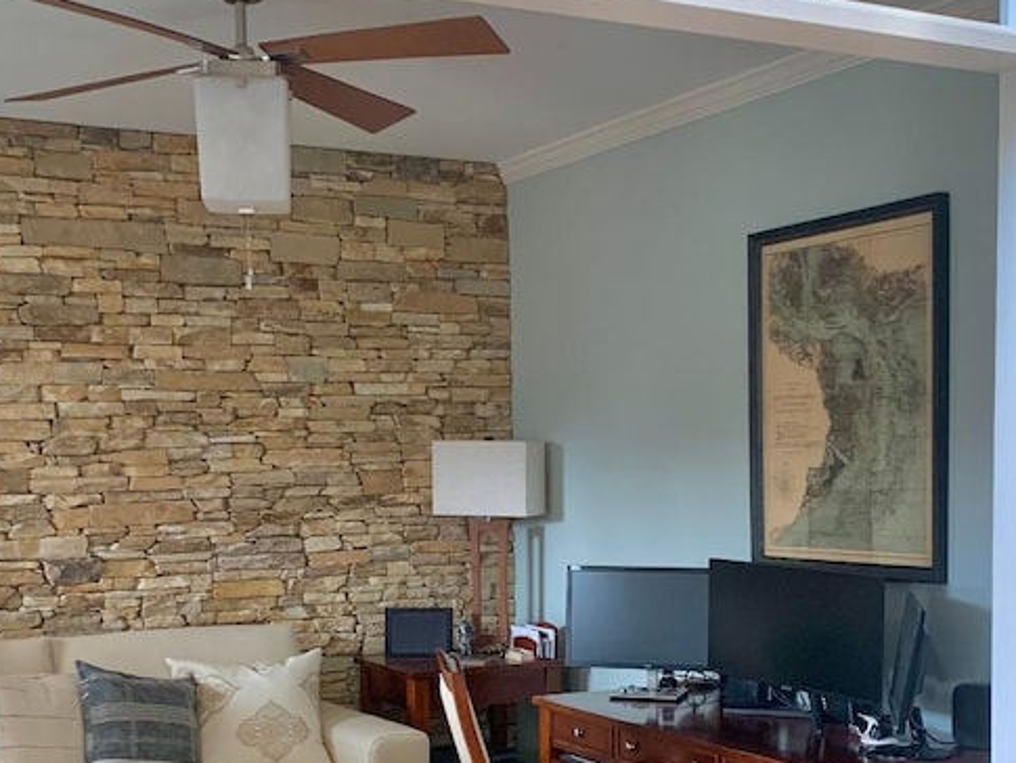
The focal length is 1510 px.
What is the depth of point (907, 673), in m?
3.75
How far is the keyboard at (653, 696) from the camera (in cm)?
465.6
